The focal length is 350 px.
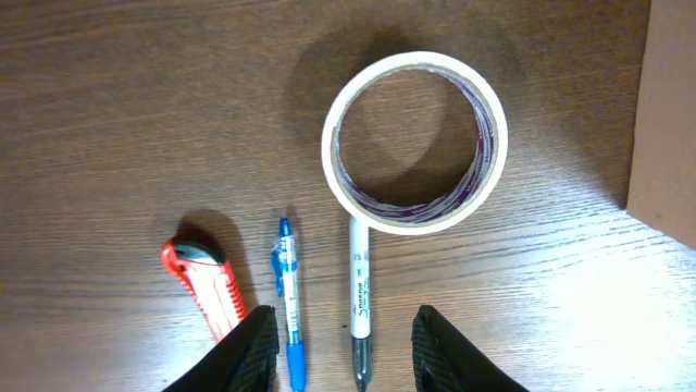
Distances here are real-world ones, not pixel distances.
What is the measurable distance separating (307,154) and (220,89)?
58 millimetres

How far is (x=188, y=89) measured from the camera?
0.193 meters

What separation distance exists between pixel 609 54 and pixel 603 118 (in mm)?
32

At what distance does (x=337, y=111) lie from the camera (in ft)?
0.545

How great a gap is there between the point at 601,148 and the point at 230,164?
0.684ft

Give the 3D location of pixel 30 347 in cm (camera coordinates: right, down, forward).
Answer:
(-23.5, 11.1, 25.9)

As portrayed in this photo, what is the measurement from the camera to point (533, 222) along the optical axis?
208mm

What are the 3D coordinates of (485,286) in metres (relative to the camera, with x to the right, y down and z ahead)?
(0.087, 0.057, 0.223)

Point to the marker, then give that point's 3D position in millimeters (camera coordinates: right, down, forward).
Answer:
[361, 294], at (8, 60, 217)

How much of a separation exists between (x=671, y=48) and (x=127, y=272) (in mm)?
337

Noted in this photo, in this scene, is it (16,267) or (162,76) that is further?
(16,267)

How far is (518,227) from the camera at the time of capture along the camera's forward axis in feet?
0.686

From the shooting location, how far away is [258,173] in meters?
0.206

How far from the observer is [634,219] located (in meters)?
0.204

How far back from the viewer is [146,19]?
0.597 feet

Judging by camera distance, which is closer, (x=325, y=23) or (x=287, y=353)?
(x=325, y=23)

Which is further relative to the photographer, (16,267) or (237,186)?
(16,267)

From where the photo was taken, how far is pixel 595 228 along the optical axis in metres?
0.207
